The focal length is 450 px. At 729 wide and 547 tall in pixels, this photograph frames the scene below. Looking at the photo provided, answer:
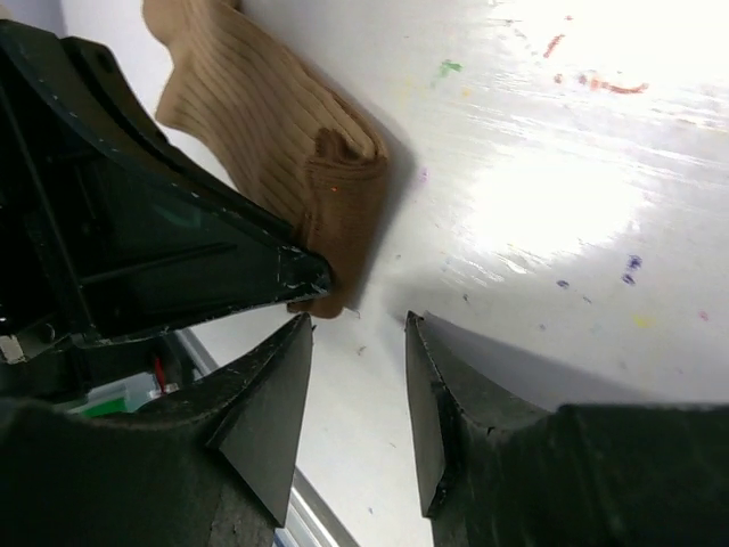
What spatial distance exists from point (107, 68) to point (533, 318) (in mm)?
166

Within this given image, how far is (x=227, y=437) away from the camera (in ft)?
0.227

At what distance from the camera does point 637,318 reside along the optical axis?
0.311ft

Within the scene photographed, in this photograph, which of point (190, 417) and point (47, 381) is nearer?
point (190, 417)

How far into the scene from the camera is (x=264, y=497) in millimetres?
92

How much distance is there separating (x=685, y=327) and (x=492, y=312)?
4.6 cm

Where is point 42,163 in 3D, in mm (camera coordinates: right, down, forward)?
(-99, -32, 133)

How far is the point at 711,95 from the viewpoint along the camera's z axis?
0.078 m

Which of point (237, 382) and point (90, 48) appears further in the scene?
point (90, 48)

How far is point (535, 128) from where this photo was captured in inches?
4.08

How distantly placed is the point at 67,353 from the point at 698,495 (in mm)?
455

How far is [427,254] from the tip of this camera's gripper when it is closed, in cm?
3.4

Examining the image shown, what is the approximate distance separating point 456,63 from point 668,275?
0.237ft

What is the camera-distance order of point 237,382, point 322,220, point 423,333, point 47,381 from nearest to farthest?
1. point 237,382
2. point 423,333
3. point 322,220
4. point 47,381

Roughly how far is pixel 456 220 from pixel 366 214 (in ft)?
0.109

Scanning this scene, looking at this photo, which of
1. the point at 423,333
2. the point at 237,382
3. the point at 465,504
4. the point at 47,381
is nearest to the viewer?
the point at 465,504

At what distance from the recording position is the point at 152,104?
1.050 ft

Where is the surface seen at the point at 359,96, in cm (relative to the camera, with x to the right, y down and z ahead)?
(-0.5, -5.8, 14.8)

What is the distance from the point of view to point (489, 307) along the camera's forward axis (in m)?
0.125

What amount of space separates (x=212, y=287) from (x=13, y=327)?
58 mm

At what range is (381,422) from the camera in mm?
179

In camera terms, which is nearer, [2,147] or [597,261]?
[597,261]

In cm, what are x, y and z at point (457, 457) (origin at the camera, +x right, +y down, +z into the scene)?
(1.2, 2.6, 6.2)

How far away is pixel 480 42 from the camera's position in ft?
0.361

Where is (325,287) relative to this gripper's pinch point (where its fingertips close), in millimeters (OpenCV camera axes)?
(-12, -13, 11)

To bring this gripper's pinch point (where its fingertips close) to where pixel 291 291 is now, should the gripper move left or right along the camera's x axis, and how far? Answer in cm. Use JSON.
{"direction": "left", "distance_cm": 2.4}

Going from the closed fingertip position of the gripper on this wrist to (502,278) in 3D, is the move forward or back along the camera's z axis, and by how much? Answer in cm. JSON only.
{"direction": "back", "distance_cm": 3.0}
